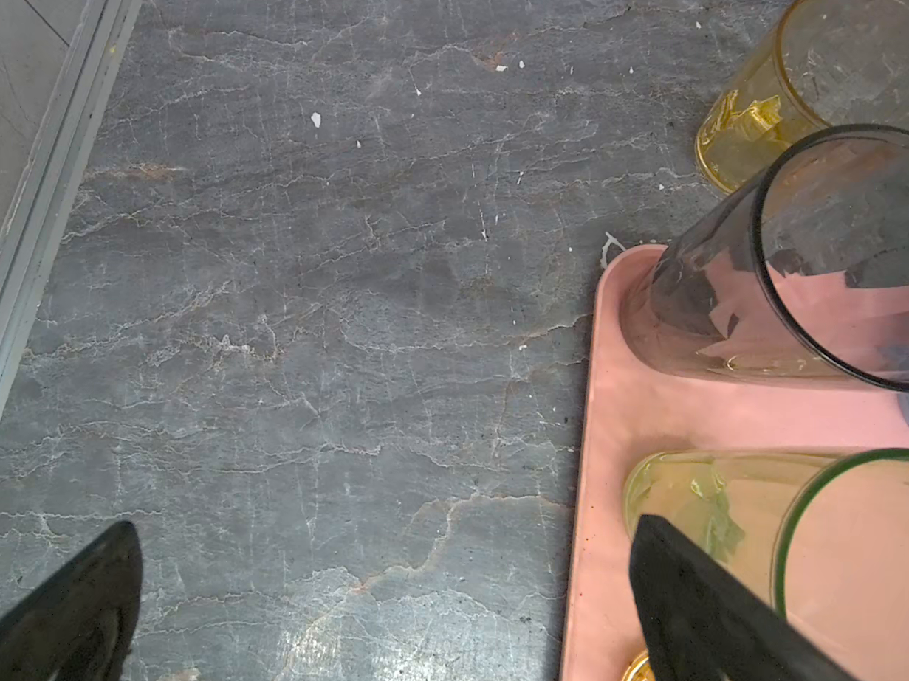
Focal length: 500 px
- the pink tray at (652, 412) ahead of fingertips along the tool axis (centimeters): 15
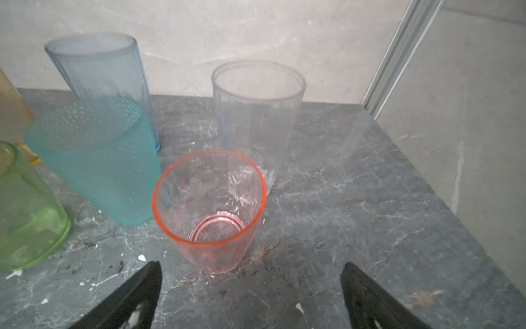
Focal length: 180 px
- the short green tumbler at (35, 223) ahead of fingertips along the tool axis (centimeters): 6
